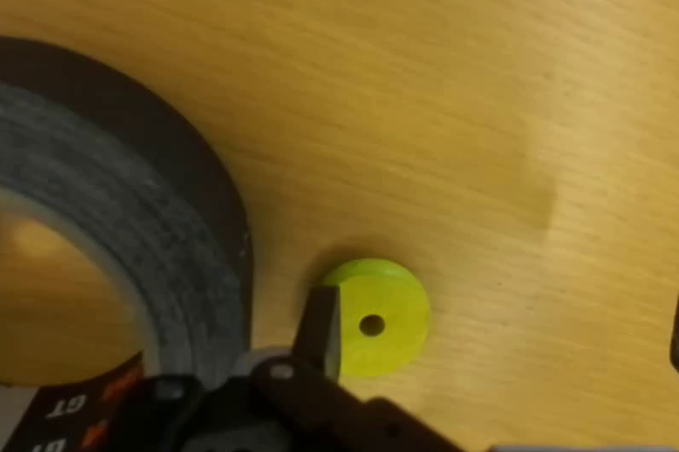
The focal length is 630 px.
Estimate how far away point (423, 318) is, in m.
0.18
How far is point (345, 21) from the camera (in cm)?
16.0
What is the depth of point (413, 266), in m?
0.19
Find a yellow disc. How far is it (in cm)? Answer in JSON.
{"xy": [383, 294], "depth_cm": 18.0}
